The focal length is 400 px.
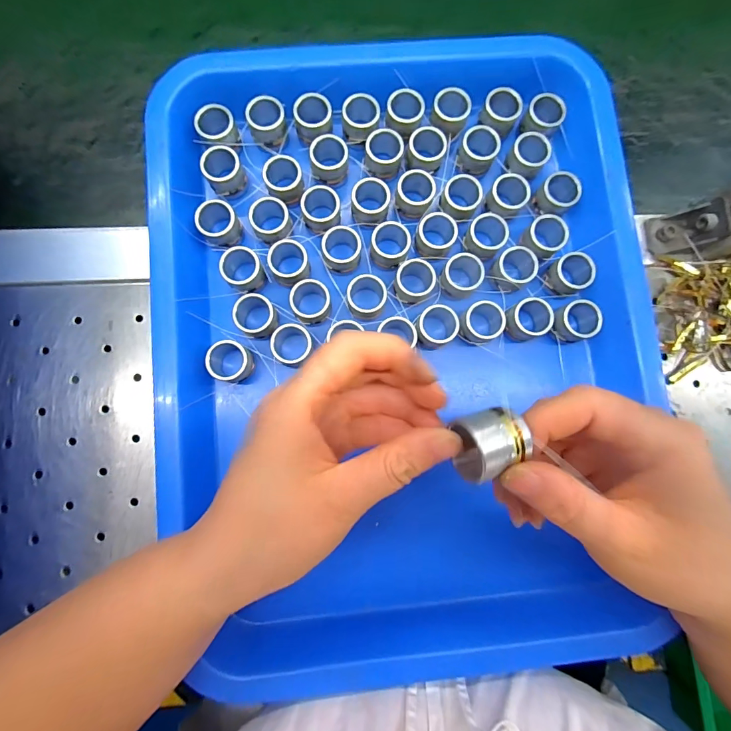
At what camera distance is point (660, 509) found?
146 millimetres

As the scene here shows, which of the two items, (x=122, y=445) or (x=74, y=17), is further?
(x=74, y=17)

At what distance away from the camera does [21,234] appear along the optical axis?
0.271 meters

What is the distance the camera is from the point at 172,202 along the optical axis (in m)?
0.242

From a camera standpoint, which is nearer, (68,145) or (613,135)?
(613,135)

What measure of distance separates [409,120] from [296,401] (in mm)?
220

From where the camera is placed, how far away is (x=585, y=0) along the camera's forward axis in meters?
0.322

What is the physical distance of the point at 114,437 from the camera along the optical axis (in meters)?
0.254

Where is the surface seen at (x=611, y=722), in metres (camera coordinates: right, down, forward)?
(0.130, 0.189, 0.210)

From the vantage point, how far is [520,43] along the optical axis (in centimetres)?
26.5

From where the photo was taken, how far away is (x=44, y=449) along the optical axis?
25.0cm

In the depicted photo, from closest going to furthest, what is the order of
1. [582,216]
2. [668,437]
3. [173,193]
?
[668,437]
[173,193]
[582,216]

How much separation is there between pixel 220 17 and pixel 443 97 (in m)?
0.192

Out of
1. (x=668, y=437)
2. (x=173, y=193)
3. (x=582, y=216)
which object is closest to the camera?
(x=668, y=437)

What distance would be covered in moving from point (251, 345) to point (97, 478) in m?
0.127

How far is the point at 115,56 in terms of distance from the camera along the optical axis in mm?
296

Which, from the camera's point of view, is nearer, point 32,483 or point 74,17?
point 32,483

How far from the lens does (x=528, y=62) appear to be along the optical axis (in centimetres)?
26.5

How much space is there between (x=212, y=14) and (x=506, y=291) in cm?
31.0

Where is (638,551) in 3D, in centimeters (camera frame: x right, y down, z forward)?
(9.9, 6.8, 14.4)

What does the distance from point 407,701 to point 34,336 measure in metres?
0.311

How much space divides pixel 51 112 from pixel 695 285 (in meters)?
0.474

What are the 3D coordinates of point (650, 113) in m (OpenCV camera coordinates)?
(0.224, -0.197, 0.310)
